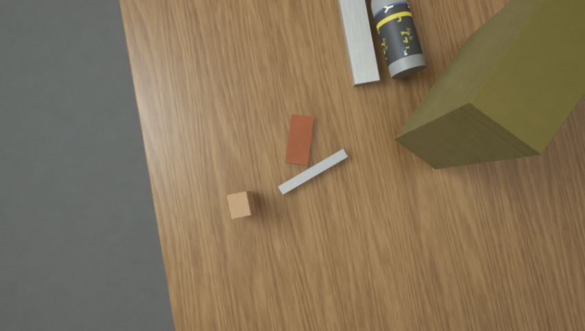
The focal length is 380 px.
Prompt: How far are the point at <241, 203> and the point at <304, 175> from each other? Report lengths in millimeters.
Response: roughly 96 mm

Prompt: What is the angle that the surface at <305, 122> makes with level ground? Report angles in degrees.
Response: roughly 0°

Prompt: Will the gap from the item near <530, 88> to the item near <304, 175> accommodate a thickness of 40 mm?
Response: yes

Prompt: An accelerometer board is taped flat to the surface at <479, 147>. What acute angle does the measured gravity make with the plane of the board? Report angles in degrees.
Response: roughly 0°

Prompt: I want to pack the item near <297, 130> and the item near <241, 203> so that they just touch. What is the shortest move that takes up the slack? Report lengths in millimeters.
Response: roughly 57 mm

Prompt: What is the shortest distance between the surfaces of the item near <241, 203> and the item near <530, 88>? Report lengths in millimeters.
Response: roughly 200 mm

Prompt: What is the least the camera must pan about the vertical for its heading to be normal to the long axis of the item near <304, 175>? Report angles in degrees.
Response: roughly 30°

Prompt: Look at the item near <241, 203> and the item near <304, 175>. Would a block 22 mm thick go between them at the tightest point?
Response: yes

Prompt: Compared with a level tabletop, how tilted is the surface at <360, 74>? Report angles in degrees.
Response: roughly 0°

